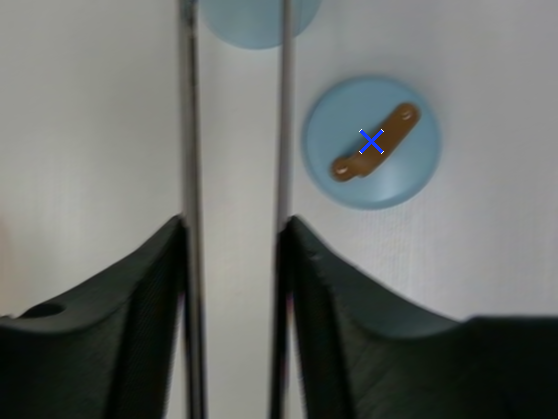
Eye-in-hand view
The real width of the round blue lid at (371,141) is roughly 4.2 in.
